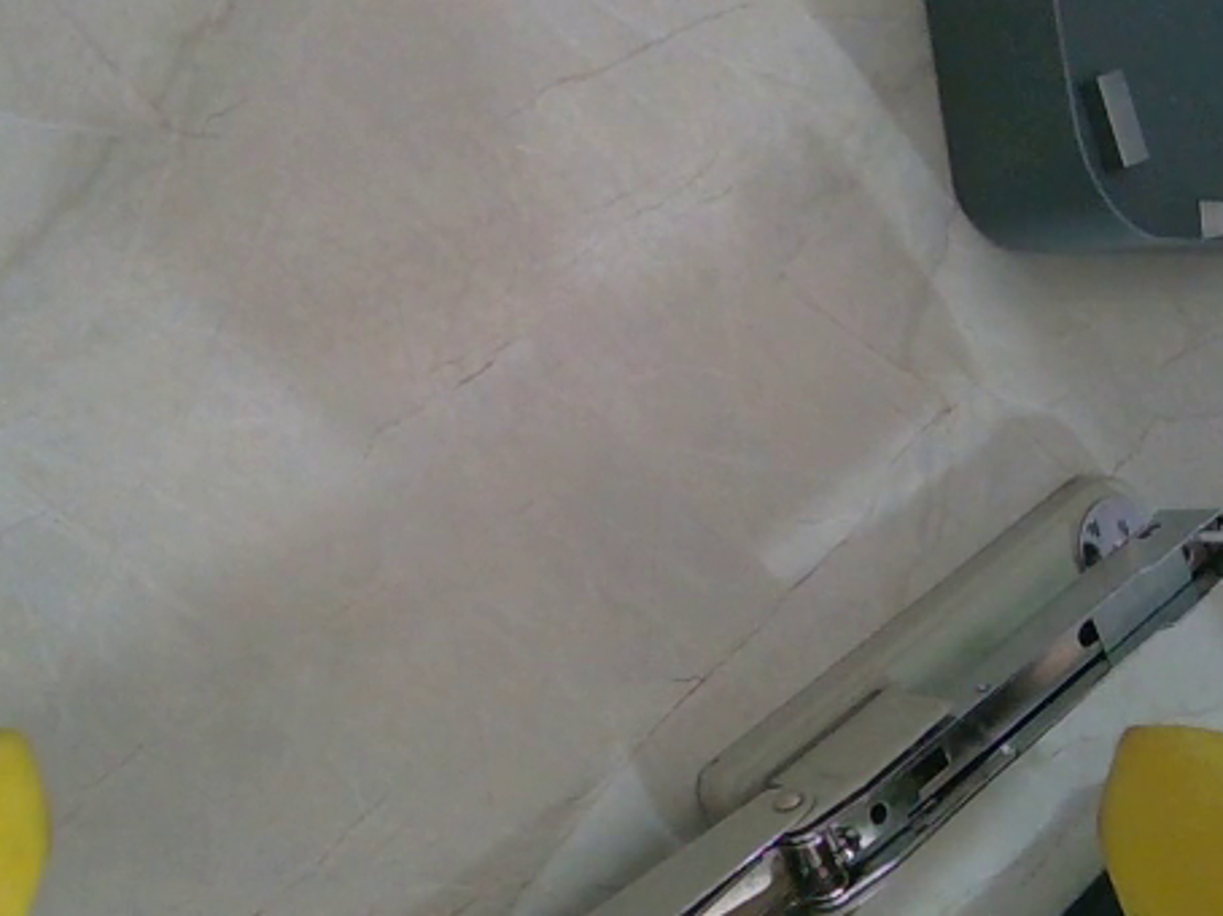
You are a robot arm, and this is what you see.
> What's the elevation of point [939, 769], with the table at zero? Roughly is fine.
26mm
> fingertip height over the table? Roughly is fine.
103mm
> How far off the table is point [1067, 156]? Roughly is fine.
36mm
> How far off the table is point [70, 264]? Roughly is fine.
0mm
